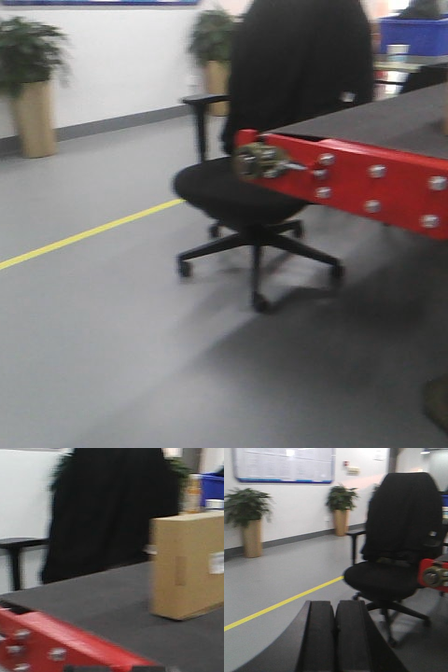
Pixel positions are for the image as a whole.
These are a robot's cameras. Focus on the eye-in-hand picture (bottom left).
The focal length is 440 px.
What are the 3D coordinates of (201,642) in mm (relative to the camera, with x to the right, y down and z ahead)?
(124, 113, 600)

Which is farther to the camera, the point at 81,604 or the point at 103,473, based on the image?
the point at 103,473

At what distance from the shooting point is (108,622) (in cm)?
65.7

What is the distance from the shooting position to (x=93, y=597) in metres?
0.763

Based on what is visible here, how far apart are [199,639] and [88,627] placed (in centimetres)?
15.7

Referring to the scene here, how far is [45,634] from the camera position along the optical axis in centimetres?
59.0

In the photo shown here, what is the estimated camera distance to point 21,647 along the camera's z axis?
62.5 centimetres

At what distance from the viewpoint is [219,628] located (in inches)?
25.33

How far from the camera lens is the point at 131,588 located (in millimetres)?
822

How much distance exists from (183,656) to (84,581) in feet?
1.129

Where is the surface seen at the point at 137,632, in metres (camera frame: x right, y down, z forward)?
(0.036, 0.104, 0.619)

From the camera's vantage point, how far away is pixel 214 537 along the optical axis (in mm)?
679

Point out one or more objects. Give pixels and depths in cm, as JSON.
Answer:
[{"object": "red-framed conveyor table", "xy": [102, 650], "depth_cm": 54.7}, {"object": "package", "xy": [206, 563], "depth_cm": 67.9}]

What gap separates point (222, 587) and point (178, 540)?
13.9 centimetres

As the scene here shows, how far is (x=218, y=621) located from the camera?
673mm

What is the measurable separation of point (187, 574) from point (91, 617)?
159mm

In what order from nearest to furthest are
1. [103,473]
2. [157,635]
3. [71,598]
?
[157,635]
[71,598]
[103,473]
